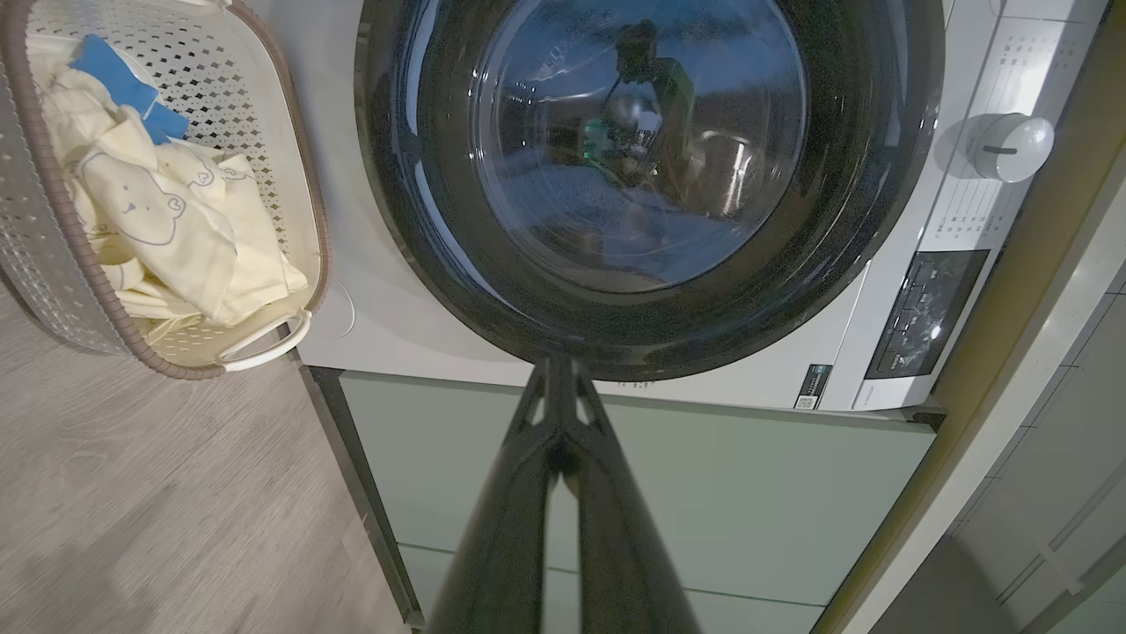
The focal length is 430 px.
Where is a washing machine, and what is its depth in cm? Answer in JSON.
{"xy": [678, 190], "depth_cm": 42.7}
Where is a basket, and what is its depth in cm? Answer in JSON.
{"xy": [201, 45], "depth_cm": 38.1}
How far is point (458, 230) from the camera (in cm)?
44.3
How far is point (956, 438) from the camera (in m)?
0.467
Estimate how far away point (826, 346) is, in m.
0.454
